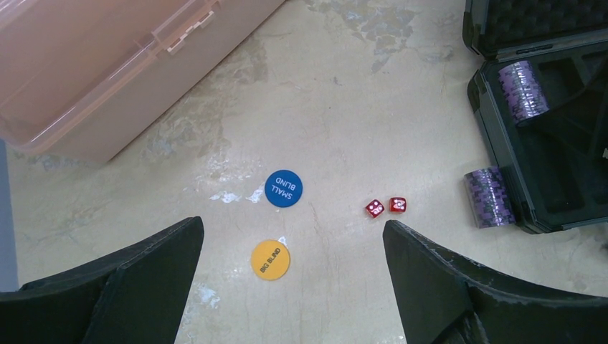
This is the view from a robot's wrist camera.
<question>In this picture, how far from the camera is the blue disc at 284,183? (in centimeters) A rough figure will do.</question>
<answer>40</answer>
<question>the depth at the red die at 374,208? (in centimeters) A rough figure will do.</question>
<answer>38</answer>
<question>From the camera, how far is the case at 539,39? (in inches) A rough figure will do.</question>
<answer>15</answer>
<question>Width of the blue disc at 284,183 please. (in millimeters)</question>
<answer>48</answer>
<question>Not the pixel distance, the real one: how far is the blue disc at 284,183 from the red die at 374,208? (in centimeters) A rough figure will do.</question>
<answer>12</answer>
